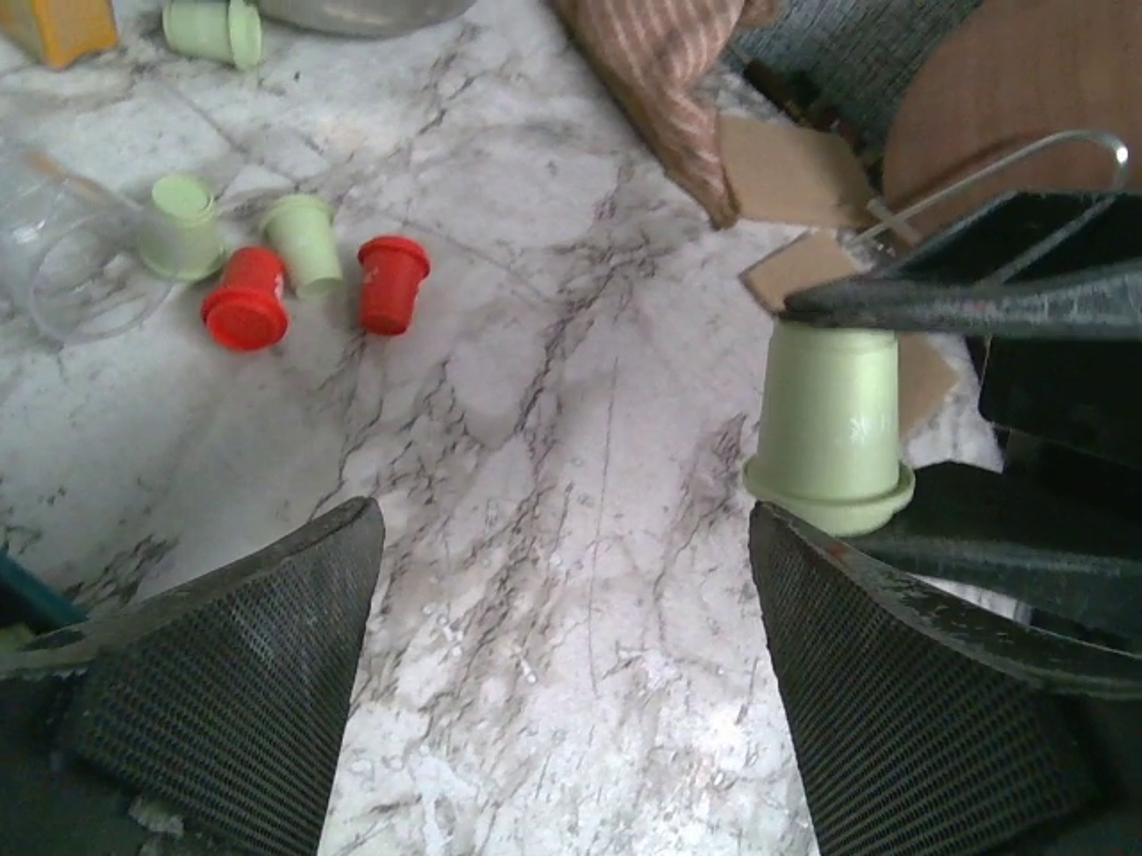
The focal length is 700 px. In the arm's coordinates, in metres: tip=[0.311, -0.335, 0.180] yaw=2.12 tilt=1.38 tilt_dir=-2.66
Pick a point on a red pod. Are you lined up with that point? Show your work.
Red pod: pixel (395, 263)
Going straight down, the gripper lands at: (406, 657)
Error right in the picture ~ -0.031 m
Error up in the picture ~ 0.181 m
Picture right, in the arm's axes = (cos(yaw), sin(yaw)) = (cos(2.12), sin(2.12)) = (-0.522, 0.853)
Picture up, in the arm's axes = (-sin(yaw), cos(yaw)) = (-0.853, -0.522)
Move = error right * picture right + error up * picture up = -0.031 * (-0.522, 0.853) + 0.181 * (-0.853, -0.522) = (-0.138, -0.121) m
Target = tip + move = (0.311, -0.335) + (-0.138, -0.121) = (0.173, -0.456) m
Length of the move = sqrt((-0.138)**2 + (-0.121)**2) = 0.184 m
Lined up (within 0.02 m)? 0.184 >= 0.02, so no
